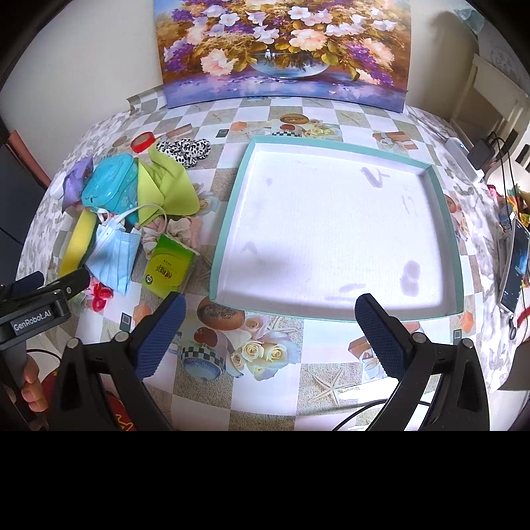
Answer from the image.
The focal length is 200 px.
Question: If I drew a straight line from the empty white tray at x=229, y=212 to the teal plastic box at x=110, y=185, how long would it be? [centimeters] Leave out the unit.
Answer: 15.6

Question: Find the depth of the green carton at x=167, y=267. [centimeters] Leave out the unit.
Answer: 19.2

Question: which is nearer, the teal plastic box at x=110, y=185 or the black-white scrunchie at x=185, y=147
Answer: teal plastic box

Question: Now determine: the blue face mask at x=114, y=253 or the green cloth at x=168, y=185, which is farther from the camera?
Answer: green cloth

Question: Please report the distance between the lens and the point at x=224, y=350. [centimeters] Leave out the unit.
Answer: 18.2

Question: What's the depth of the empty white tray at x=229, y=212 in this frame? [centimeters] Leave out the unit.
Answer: 21.9

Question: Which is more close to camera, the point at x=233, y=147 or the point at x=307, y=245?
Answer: point at x=307, y=245

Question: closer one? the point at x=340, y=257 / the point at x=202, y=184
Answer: point at x=340, y=257

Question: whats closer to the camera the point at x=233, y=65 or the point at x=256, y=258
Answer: point at x=256, y=258

